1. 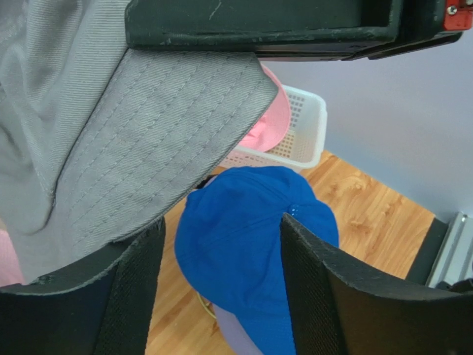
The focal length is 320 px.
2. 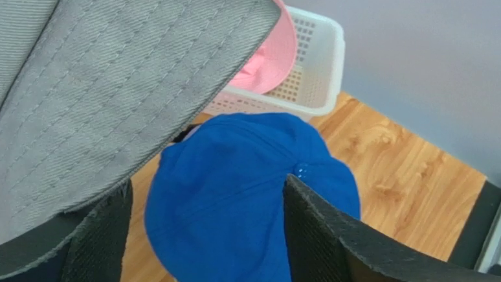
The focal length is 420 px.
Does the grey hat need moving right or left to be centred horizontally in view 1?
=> right
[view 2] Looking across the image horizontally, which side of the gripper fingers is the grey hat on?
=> left
